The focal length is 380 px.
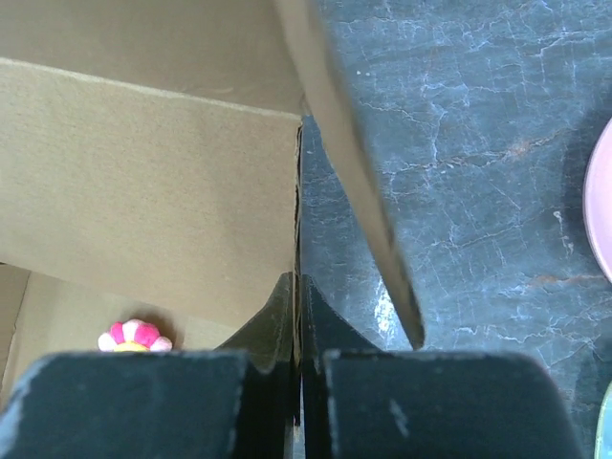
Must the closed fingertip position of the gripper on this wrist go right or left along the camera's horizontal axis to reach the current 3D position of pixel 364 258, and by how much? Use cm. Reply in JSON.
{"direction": "right", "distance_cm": 4.9}

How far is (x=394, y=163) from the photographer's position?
28.9 cm

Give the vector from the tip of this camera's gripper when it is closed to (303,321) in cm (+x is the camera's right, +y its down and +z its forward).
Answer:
(0.2, 0.3, -5.3)

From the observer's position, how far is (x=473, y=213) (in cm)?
28.2

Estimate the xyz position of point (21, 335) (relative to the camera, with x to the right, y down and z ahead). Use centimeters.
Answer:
(-24.5, 9.1, 32.0)

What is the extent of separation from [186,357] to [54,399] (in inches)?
0.44

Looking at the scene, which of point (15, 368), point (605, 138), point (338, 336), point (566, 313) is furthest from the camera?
point (15, 368)

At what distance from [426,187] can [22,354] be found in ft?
1.199

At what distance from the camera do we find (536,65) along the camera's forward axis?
0.277m

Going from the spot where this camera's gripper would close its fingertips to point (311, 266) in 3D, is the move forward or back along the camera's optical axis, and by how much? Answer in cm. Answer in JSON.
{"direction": "forward", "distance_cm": 14.7}

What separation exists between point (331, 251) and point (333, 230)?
0.052 feet

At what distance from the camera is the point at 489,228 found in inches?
11.03

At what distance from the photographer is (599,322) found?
27.0 centimetres

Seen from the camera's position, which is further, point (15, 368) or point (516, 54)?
point (15, 368)

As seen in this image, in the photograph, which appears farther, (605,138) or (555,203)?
(555,203)

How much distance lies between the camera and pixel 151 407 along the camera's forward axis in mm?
31

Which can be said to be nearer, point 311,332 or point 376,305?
point 311,332

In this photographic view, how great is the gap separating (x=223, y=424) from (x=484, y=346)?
0.296 m

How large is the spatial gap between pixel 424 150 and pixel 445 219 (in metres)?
0.055

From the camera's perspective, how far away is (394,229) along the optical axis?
11.37 inches

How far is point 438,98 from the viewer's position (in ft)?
0.937

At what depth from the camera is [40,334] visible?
31.7 cm

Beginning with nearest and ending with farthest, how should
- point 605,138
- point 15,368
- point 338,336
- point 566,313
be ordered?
1. point 338,336
2. point 605,138
3. point 566,313
4. point 15,368

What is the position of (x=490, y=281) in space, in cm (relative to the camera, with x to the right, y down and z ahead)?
(14.0, 3.9, 28.0)

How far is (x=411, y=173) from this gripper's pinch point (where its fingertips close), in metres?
0.175

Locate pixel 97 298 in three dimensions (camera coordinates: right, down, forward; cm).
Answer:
(-17.5, 5.8, 31.3)
